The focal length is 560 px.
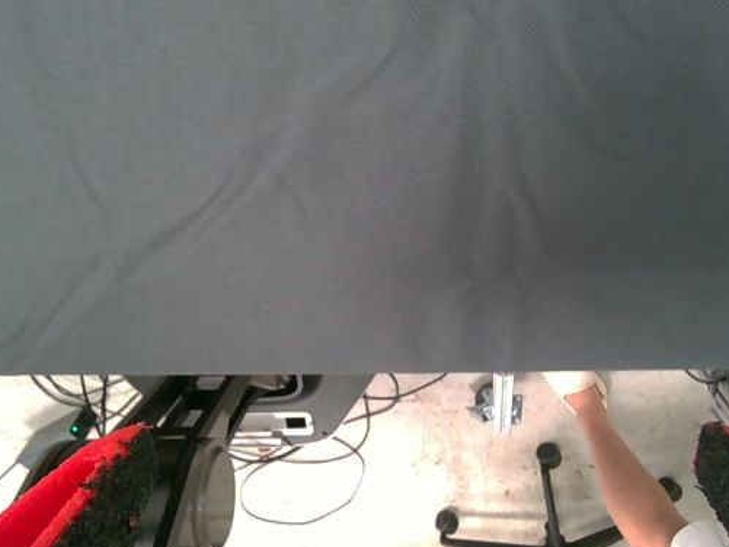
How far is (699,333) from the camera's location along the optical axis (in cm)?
23.7

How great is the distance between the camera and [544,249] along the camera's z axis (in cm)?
22.2

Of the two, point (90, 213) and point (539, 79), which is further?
point (90, 213)

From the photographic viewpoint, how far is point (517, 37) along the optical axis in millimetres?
184

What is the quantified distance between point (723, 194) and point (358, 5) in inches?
5.85

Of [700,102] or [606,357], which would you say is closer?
[700,102]

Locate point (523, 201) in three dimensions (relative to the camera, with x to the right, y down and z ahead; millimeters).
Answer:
(60, -27, 212)

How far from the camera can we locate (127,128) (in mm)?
206

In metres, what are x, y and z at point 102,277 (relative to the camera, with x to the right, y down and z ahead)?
(-0.109, 0.002, 0.236)

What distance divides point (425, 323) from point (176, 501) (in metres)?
0.372

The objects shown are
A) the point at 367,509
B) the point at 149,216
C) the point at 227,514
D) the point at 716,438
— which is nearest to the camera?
the point at 716,438

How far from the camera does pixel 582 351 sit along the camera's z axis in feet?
0.803

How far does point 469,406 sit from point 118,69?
1.242 m

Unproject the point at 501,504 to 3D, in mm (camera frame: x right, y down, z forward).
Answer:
(369, 622, 1462)

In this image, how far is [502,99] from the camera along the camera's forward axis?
0.638 ft

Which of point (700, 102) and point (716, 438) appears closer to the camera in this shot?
point (716, 438)

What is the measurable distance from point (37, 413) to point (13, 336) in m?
1.390

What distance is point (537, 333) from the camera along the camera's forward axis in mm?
241

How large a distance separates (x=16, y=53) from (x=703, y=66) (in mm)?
229

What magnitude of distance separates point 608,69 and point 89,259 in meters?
0.208

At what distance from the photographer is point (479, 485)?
1436mm

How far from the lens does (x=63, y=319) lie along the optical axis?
0.812ft

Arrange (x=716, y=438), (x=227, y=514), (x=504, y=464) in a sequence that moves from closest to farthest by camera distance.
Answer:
1. (x=716, y=438)
2. (x=227, y=514)
3. (x=504, y=464)
